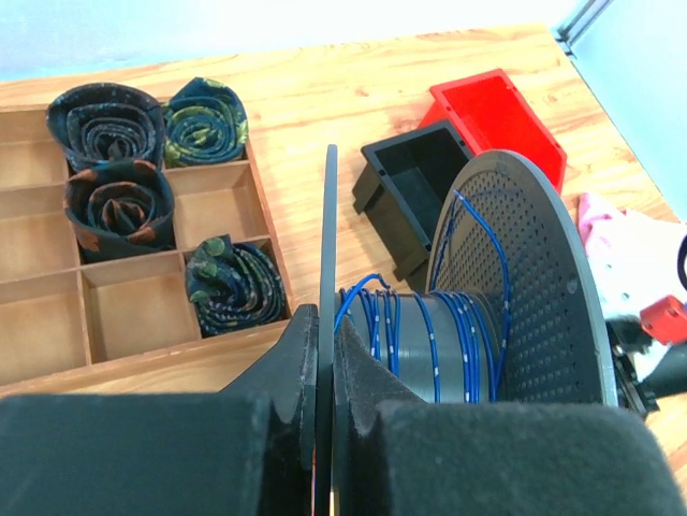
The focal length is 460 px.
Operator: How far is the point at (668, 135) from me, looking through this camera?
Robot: 29.6in
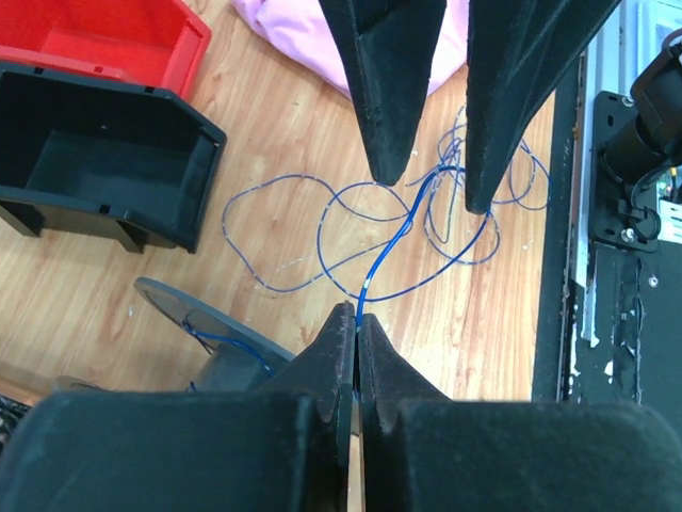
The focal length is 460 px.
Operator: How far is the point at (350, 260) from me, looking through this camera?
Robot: 16.8in
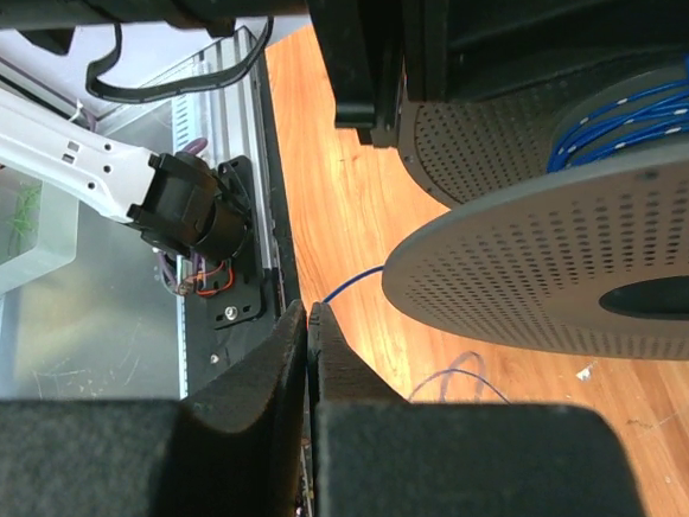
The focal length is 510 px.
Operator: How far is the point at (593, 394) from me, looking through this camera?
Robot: 14.8in
